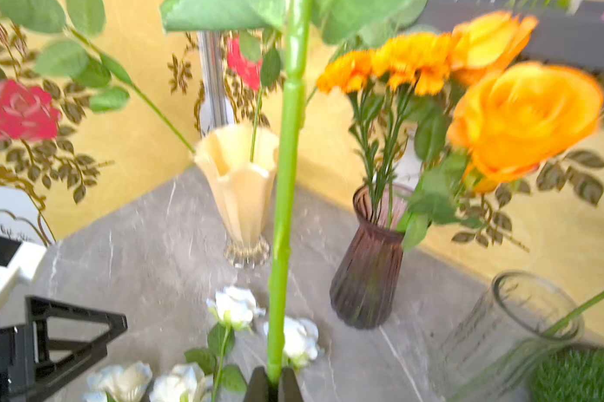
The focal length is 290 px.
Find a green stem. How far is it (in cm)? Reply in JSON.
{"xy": [279, 242], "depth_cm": 8.8}
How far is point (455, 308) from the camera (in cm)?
51.6
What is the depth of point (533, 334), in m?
0.270
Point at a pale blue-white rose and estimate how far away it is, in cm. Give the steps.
Pixel: (233, 307)
Opposite edges: (222, 291), (250, 324)
Apparent size = √((250 − 222)² + (324 − 291)²) = 43 px
Actual size ≈ 6.5 cm
Distance = focal length × actual size / apparent size = 290 × 6.5 / 43 = 43.8 cm
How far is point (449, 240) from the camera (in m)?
0.596
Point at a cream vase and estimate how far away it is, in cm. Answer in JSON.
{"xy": [239, 178], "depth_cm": 41.0}
